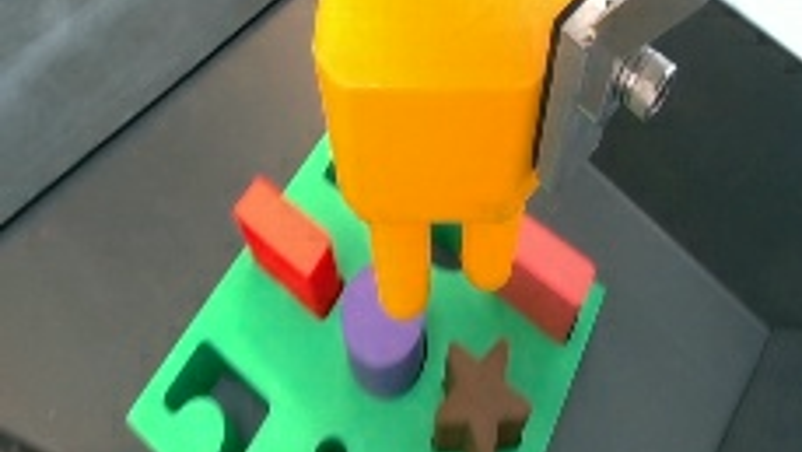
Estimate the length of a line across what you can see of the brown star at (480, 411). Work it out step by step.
True size: about 4.8 cm
Edges: (442, 404), (528, 420)
Size in the image = sqrt((528 - 442)^2 + (420 - 404)^2) = 87 px
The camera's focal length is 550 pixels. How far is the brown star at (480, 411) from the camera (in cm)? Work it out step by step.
Distance from the camera = focal length * true size / size in the image = 550 * 4.8 / 87 = 30.3 cm
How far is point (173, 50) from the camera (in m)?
0.507
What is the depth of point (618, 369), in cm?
41.1
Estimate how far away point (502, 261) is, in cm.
18.8
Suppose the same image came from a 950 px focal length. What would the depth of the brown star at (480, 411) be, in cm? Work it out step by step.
Distance from the camera = focal length * true size / size in the image = 950 * 4.8 / 87 = 52.4 cm
